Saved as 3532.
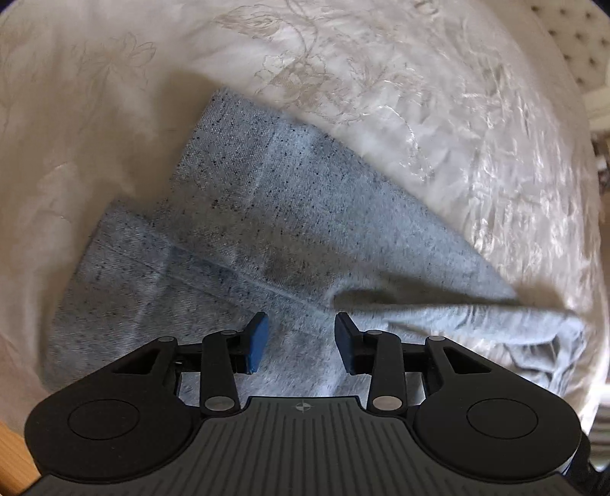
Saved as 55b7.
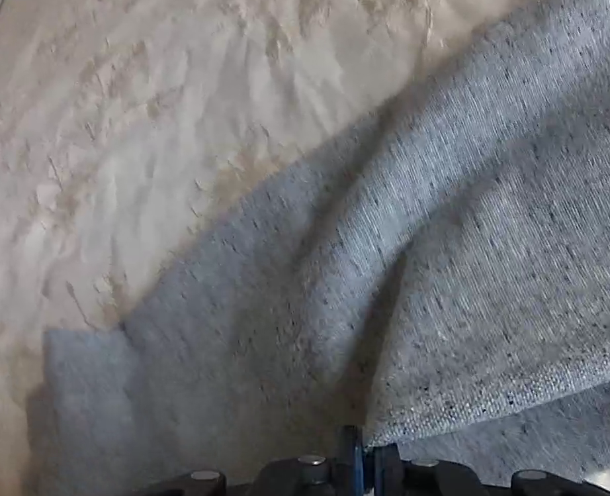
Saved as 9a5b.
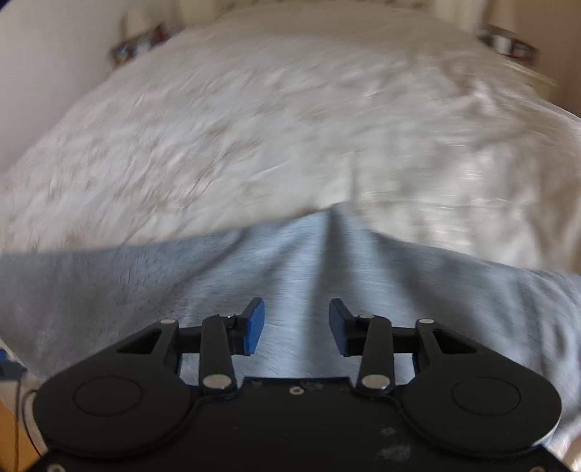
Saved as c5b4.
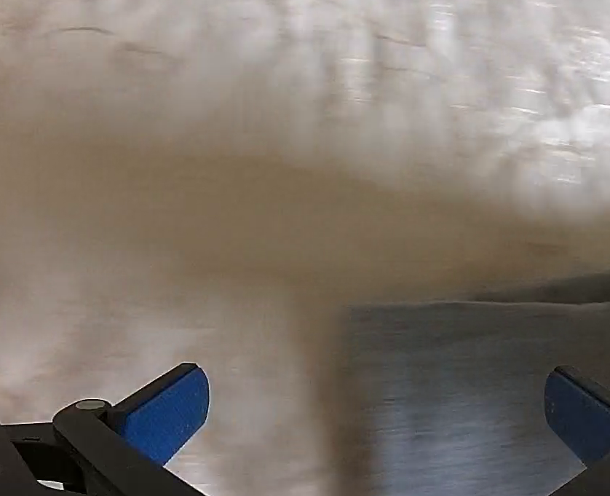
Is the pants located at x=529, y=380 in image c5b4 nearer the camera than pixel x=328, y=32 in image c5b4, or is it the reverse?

pants located at x=529, y=380 in image c5b4

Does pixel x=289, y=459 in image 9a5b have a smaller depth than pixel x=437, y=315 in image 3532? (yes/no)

yes

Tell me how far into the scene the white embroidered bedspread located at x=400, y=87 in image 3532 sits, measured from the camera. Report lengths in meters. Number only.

0.235

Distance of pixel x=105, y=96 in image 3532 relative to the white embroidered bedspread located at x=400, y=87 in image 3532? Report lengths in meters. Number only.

0.252

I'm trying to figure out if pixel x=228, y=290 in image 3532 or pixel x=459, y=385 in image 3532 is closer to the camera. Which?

pixel x=459, y=385 in image 3532

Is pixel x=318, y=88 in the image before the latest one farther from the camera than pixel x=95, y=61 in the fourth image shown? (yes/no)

yes

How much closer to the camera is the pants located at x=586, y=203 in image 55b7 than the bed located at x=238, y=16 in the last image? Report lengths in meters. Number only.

0.159

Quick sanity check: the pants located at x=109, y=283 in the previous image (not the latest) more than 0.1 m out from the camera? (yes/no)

yes

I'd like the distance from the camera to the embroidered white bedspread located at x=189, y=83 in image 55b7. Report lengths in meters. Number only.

0.317

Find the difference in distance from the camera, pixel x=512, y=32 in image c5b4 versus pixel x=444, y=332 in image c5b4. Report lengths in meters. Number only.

0.104

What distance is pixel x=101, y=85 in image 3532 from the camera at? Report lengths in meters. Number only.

0.127

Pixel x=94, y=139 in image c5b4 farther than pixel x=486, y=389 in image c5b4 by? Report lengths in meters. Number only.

0.043

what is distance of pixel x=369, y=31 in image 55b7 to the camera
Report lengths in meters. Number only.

0.245

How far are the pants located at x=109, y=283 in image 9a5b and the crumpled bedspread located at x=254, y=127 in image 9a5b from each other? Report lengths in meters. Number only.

0.290

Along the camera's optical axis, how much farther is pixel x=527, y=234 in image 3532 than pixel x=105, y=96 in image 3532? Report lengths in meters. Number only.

0.199

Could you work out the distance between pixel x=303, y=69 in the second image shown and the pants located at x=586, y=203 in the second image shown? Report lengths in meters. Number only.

0.176

